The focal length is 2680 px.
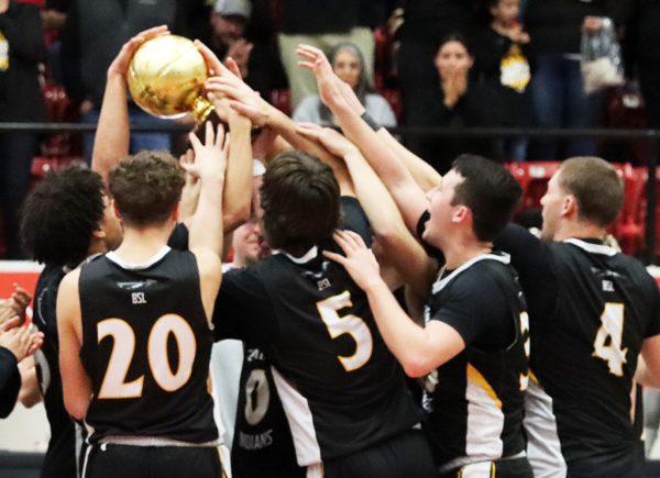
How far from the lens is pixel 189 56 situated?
352 inches

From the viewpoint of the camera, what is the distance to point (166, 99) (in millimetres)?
8922

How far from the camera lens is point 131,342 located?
27.0ft

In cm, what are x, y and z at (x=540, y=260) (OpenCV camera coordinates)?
(73, 8, 922)

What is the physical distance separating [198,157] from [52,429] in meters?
1.10

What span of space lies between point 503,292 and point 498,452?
551mm

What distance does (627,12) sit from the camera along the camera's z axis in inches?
711

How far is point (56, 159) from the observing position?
16047 mm

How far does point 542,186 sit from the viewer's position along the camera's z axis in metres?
16.2

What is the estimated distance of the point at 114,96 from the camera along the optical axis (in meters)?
9.41

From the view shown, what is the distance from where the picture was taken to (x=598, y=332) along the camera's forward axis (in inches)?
378

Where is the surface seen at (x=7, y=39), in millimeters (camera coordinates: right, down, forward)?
(-1921, -1191, 15930)

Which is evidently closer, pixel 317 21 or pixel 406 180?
pixel 406 180

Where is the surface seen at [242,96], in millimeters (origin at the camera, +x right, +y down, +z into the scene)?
(-294, -480, 8992)

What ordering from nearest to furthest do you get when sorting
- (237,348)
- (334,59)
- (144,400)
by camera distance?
1. (144,400)
2. (237,348)
3. (334,59)

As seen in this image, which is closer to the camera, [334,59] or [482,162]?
[482,162]

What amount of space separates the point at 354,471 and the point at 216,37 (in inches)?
350

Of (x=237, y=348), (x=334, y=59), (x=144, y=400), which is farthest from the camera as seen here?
(x=334, y=59)

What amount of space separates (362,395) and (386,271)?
0.98 metres

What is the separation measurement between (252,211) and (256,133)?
0.64 metres

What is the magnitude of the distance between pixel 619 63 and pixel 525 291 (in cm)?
827

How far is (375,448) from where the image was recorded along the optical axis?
28.2 feet
